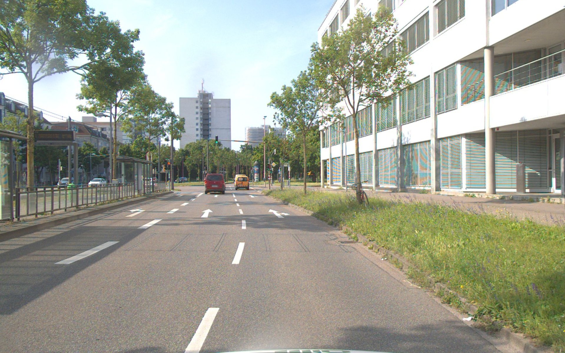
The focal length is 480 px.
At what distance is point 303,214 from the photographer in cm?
2021

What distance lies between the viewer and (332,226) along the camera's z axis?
15.8 m

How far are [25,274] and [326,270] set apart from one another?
478cm

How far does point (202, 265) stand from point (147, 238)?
163 inches

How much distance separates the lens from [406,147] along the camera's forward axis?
31700 millimetres

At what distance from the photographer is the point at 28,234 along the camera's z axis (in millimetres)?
12523

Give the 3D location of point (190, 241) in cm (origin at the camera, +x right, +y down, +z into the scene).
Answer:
(-233, 157, 1146)

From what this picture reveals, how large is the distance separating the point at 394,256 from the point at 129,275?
15.8 ft

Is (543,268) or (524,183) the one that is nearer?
(543,268)

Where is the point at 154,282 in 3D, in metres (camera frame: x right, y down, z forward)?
(-1.95, 1.52, 6.97)

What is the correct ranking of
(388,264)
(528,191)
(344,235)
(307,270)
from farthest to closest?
(528,191) → (344,235) → (388,264) → (307,270)

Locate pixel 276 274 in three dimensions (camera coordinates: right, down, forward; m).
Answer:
(-0.18, 1.55, 7.68)

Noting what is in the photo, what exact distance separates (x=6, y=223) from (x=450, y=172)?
2056 centimetres

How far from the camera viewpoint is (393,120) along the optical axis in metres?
33.4

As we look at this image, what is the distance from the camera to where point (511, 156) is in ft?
89.4

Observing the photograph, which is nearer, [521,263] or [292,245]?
[521,263]

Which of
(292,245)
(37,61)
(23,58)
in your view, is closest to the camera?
(292,245)

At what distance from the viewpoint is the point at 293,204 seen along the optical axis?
1050 inches

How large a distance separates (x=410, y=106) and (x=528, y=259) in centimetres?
2444

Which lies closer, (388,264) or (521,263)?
(521,263)

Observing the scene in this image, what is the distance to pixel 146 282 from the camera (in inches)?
274

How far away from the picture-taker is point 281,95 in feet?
100

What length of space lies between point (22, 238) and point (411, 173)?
24.0 meters
